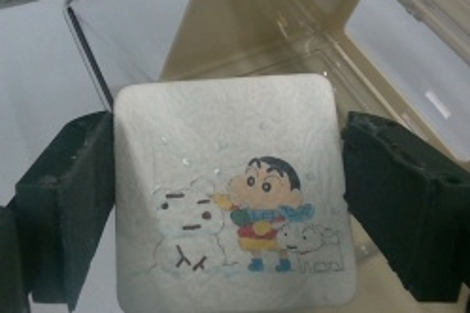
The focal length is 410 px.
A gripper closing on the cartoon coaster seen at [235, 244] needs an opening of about 4.7 cm.
